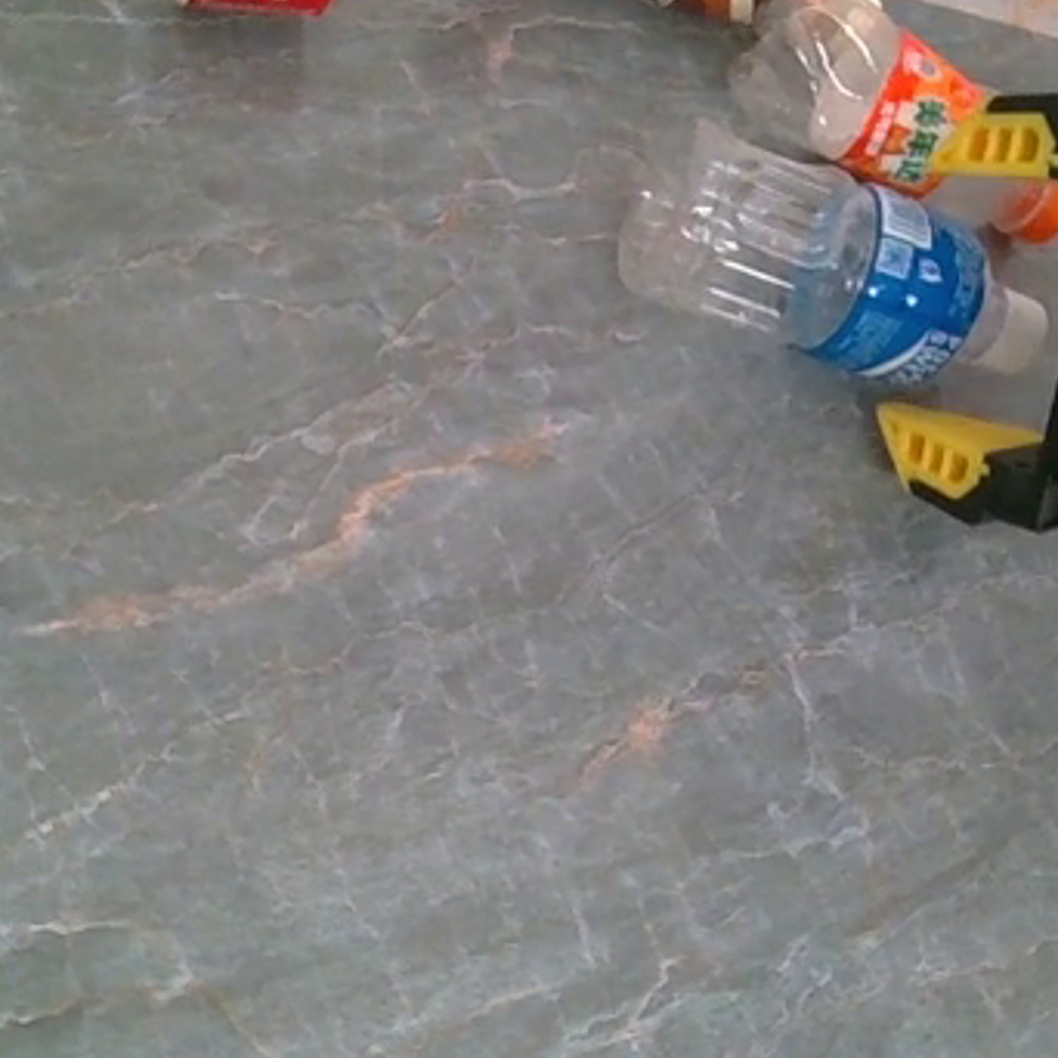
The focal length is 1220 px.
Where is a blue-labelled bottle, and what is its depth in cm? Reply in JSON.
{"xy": [740, 236], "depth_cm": 40.2}
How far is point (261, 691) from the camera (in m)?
0.348
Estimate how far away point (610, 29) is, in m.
0.484
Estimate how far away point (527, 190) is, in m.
0.442
